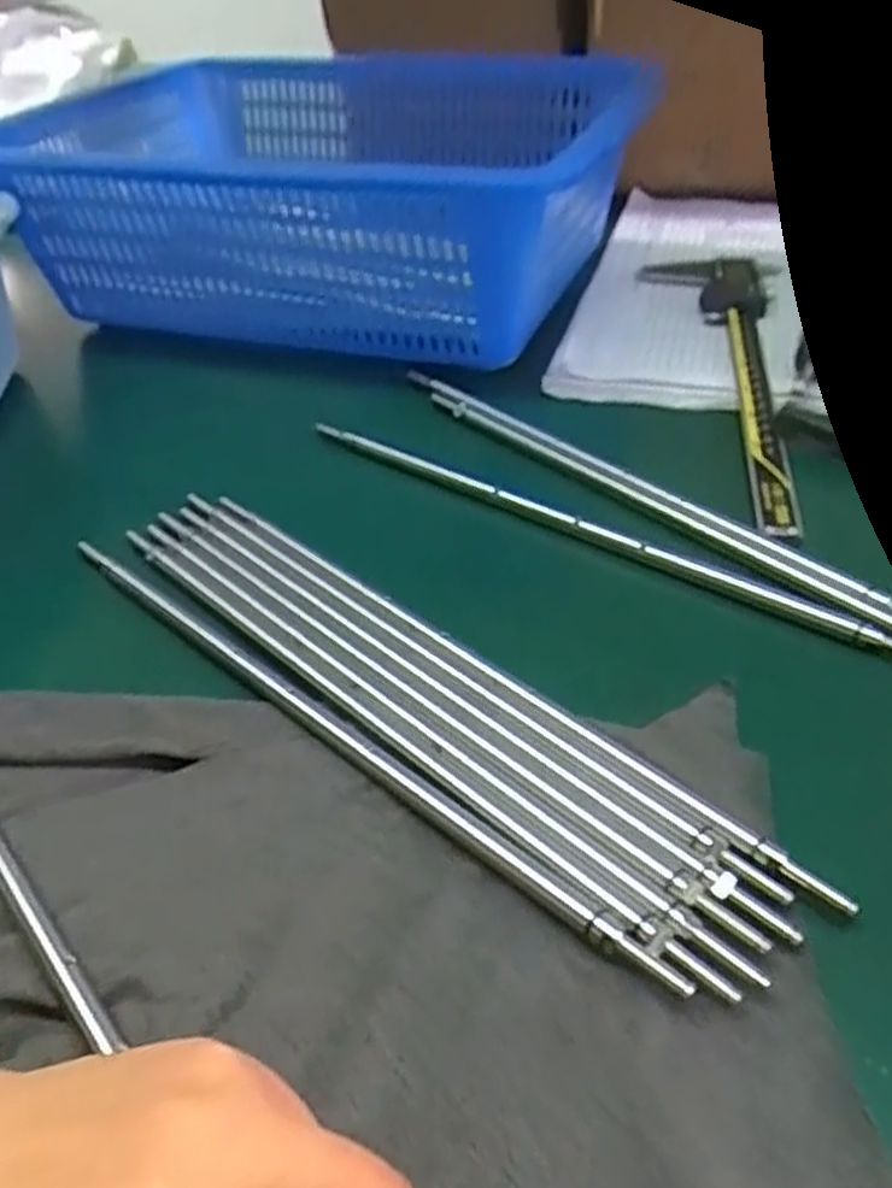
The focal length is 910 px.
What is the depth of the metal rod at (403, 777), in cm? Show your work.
Opposite edges: (78, 541), (693, 993)
True size ≈ 23.8 cm
Apparent size = √((693 - 78)² + (993 - 541)²) = 763 px
Distance from the camera = focal length × true size / apparent size = 910 × 23.8 / 763 = 28.4 cm
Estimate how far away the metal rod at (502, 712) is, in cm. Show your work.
Opposite edges: (220, 500), (857, 916)
True size ≈ 25.0 cm
Apparent size = √((857 - 220)² + (916 - 500)²) = 761 px
Distance from the camera = focal length × true size / apparent size = 910 × 25.0 / 761 = 29.9 cm
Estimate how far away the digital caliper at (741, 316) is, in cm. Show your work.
Opposite edges: (741, 258), (768, 536)
True size ≈ 13.8 cm
Apparent size = √((768 - 741)² + (536 - 258)²) = 279 px
Distance from the camera = focal length × true size / apparent size = 910 × 13.8 / 279 = 45.0 cm
